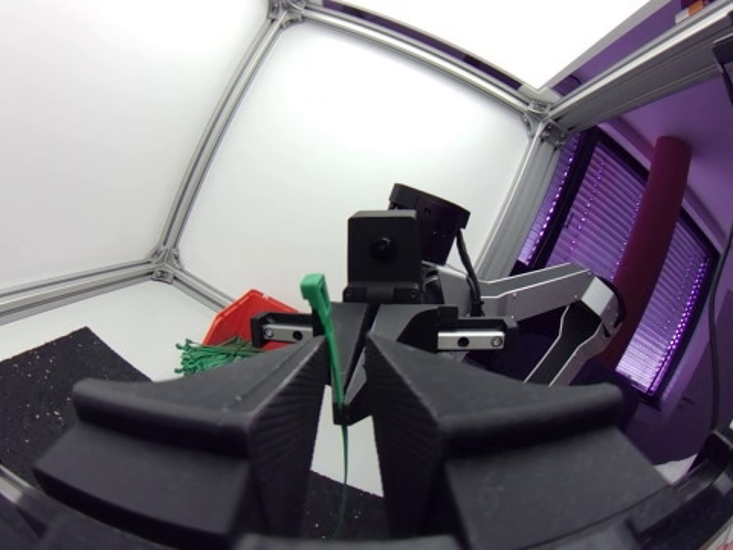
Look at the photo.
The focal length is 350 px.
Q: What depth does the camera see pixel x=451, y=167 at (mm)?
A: The depth is 744 mm.
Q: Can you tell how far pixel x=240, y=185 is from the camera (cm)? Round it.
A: 77 cm.
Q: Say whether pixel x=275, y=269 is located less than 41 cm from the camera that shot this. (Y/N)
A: N
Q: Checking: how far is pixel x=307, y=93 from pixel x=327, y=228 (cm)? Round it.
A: Best guess: 33 cm.
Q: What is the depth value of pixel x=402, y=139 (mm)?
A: 738 mm from the camera.
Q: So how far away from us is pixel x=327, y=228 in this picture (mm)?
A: Looks like 778 mm.
